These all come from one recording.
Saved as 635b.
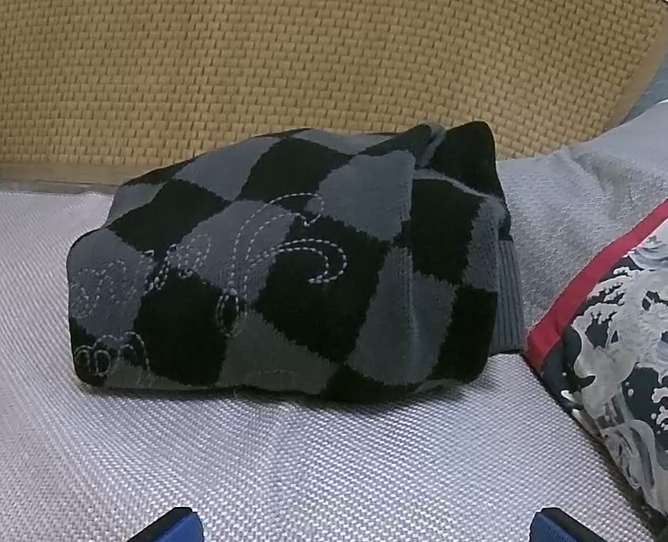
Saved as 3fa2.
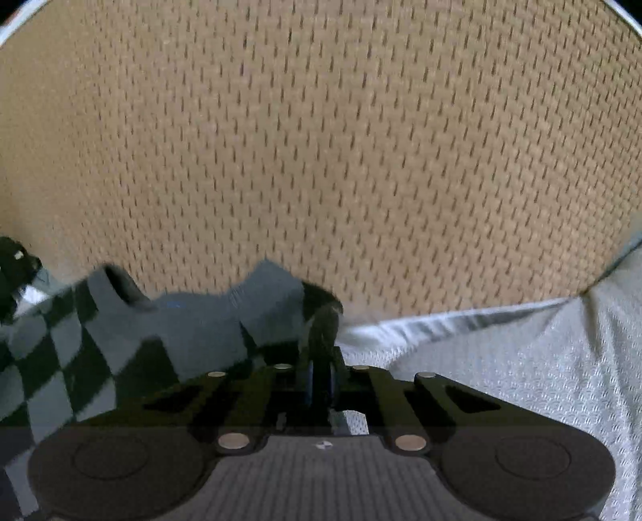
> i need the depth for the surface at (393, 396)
7.8 centimetres
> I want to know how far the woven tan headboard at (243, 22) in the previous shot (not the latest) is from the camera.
73.2 centimetres
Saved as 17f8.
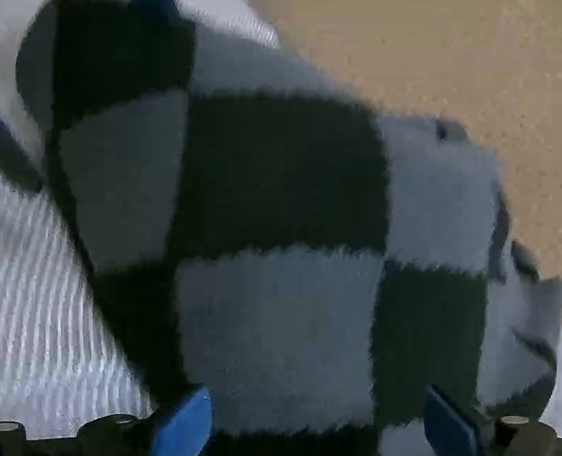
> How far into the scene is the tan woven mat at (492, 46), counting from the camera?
52.8 centimetres
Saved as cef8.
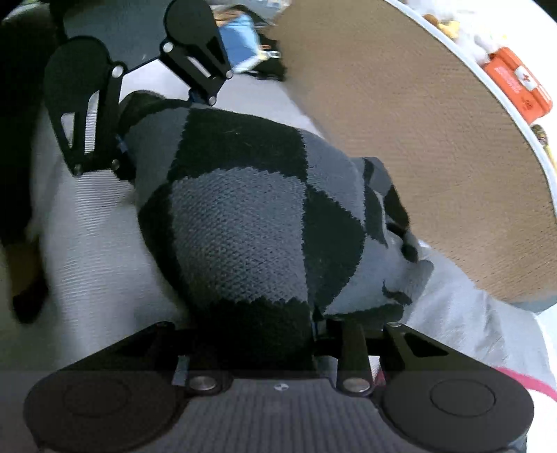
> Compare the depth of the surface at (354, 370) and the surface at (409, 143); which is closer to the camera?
the surface at (354, 370)
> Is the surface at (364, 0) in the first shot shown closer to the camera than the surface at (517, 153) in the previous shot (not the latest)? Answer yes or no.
no
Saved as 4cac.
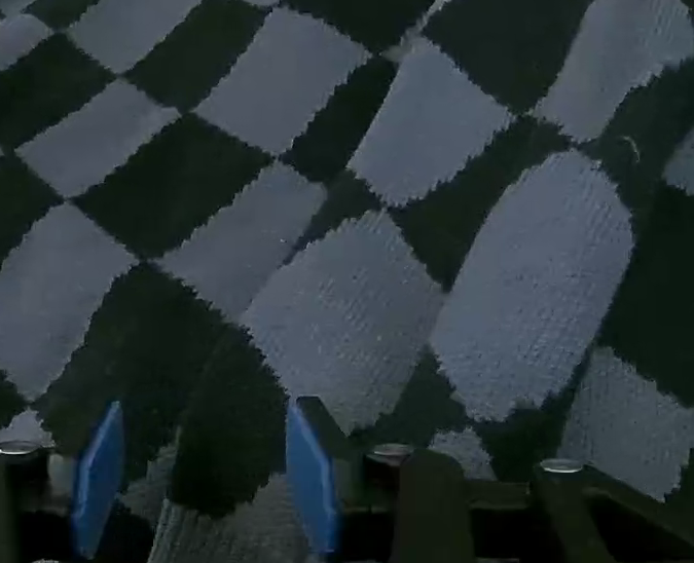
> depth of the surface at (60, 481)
9.3 centimetres
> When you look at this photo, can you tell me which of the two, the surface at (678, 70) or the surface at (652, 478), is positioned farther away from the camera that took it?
the surface at (678, 70)
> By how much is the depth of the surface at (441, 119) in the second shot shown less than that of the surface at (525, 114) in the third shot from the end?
31.0 centimetres
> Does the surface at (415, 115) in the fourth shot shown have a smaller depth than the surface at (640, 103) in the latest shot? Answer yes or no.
no
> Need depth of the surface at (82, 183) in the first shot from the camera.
74.8 centimetres
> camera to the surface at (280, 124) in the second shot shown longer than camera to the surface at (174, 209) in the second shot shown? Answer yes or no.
no
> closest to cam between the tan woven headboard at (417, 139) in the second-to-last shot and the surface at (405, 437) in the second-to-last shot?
the surface at (405, 437) in the second-to-last shot
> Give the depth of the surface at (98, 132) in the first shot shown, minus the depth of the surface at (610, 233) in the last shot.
55.6 centimetres
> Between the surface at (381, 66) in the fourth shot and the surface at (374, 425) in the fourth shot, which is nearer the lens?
the surface at (374, 425) in the fourth shot
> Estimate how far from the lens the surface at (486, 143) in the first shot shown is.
44.2 centimetres
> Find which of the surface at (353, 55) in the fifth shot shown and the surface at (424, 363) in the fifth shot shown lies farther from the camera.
the surface at (353, 55) in the fifth shot shown
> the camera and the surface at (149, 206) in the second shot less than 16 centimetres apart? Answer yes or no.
no
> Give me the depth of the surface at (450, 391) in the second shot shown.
7.8 centimetres
